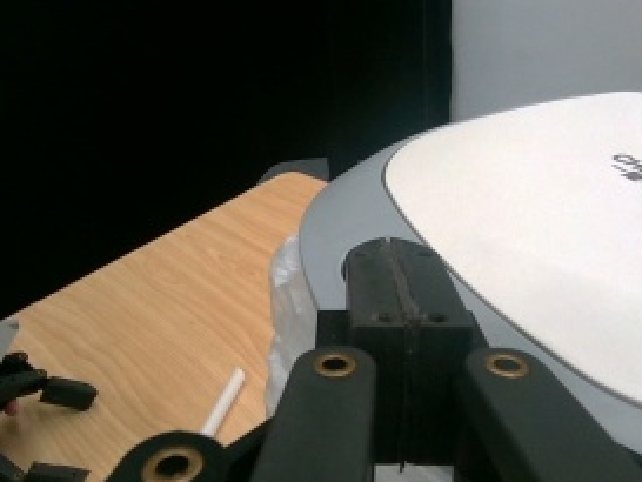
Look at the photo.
How far apart, point to point, are the grey lid at (600, 243) and the point at (116, 398)?
0.435 m
Is the grey lid at (600, 243) out past 0.06 m from the camera? Yes or no?
yes
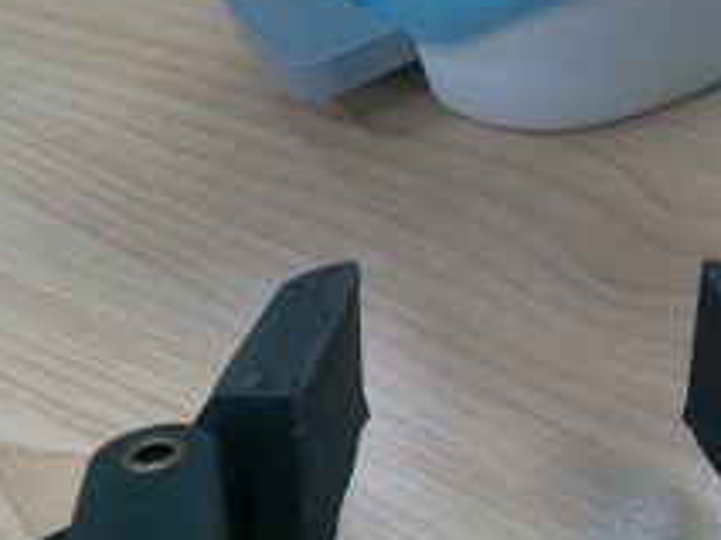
How far apart, point to point, are the point at (243, 1) and the grey pedal at (307, 28)?
0.032 m
Is the point at (239, 22) out past 0.3 m from the camera? Yes or no?
no
